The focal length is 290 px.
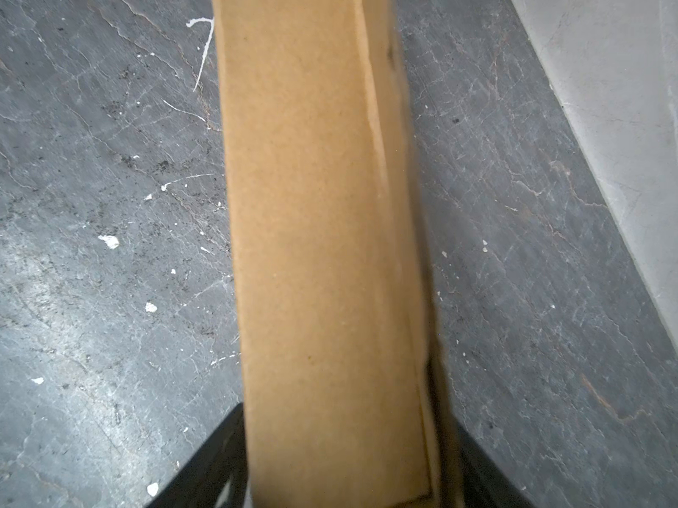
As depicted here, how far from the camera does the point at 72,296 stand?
195mm

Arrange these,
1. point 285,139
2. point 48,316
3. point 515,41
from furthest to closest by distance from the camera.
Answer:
point 515,41 → point 48,316 → point 285,139

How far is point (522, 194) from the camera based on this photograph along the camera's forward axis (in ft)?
1.08

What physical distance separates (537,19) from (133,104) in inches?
18.96

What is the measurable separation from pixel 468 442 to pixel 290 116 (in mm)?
100

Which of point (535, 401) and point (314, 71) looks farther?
point (535, 401)

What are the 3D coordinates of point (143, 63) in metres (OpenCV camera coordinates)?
(-0.155, -0.142, 0.228)

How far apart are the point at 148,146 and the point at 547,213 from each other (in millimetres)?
411

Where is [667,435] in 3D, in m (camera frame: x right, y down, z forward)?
(0.408, 0.210, 0.348)

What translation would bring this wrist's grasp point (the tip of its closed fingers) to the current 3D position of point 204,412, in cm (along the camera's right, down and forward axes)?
(-9.7, 5.7, 11.3)

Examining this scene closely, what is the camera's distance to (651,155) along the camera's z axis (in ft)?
1.13

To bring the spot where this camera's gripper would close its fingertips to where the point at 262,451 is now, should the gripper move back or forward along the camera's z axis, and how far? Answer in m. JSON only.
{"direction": "back", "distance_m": 0.017}

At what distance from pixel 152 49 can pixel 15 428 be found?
0.874 feet

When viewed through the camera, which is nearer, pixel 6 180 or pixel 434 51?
pixel 6 180

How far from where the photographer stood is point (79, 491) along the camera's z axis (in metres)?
0.18

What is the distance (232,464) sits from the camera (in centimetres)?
7.6

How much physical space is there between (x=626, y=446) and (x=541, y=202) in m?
0.28

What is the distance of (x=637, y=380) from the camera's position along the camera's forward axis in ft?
1.13

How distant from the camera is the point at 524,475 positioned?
0.918 feet

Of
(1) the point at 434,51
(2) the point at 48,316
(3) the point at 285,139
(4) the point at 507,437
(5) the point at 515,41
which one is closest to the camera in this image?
(3) the point at 285,139

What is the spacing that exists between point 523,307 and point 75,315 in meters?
0.39

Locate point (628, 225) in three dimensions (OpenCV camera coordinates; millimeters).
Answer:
(389, -36, 379)

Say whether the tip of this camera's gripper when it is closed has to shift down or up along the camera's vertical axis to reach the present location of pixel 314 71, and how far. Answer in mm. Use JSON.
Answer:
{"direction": "up", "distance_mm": 103}

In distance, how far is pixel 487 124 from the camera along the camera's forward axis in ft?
1.07

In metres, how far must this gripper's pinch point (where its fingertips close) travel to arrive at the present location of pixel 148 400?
0.17

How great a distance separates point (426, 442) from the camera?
0.08 metres

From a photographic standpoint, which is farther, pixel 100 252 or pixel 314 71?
pixel 100 252
